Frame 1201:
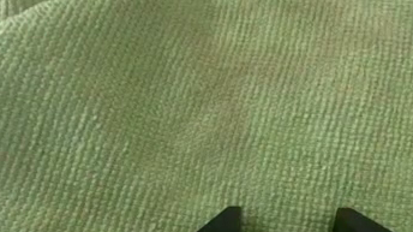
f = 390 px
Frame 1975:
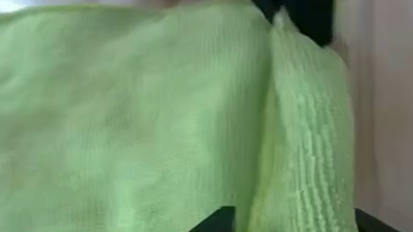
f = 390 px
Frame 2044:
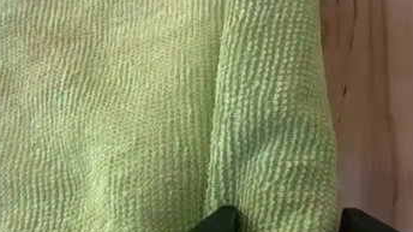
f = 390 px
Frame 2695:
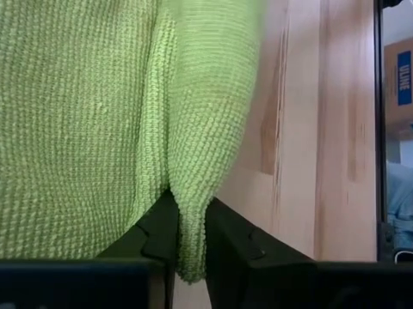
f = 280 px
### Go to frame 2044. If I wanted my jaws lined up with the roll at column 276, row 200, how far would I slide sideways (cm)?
Best guess: 0.6 cm left.

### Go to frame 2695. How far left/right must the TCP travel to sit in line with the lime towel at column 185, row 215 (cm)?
Around 0.4 cm left.

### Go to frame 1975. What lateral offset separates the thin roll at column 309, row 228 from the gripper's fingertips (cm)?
0.2 cm right.

